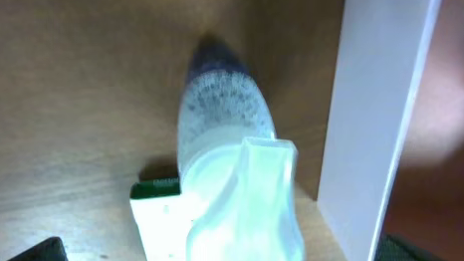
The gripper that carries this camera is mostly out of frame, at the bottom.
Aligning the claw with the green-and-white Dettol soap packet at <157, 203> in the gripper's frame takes 5.2 cm to the left and 8.1 cm down.
